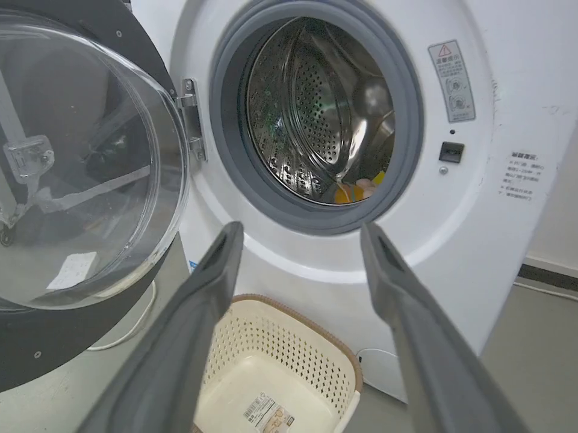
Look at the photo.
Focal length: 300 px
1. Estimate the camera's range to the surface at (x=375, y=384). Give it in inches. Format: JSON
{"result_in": 21.0}
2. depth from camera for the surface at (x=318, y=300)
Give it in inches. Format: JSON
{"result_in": 20.3}
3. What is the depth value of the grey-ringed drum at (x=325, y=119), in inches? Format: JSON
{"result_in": 30.7}
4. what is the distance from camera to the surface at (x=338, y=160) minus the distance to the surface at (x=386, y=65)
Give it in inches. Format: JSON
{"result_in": 20.0}
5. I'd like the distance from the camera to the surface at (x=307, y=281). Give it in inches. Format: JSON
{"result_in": 20.2}
